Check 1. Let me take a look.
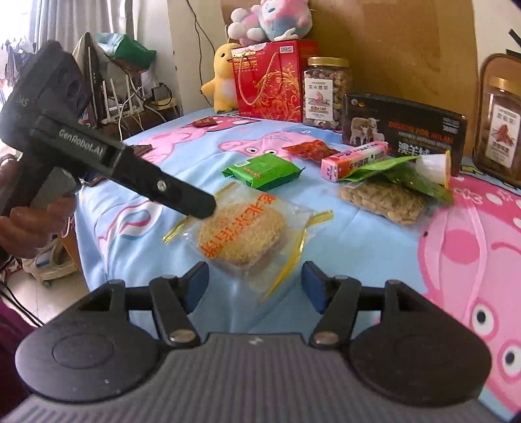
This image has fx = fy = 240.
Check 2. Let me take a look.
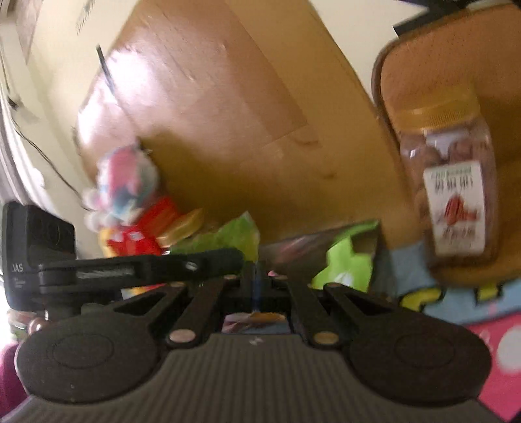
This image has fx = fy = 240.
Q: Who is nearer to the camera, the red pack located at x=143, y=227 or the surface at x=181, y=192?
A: red pack located at x=143, y=227
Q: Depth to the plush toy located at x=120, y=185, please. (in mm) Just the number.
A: 386
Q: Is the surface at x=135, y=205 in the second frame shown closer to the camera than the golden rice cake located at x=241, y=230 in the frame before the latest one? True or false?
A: False.
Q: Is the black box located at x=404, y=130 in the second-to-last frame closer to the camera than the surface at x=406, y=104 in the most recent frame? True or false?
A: False.
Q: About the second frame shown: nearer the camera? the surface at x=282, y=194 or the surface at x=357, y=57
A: surface at x=357, y=57
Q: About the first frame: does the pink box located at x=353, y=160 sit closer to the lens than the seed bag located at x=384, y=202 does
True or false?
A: False.
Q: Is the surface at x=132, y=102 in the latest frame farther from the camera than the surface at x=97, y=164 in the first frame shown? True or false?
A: True.
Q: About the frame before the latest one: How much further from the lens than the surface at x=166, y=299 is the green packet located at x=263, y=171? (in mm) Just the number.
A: 181
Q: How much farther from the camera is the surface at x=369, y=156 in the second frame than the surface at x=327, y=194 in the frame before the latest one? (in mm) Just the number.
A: 40
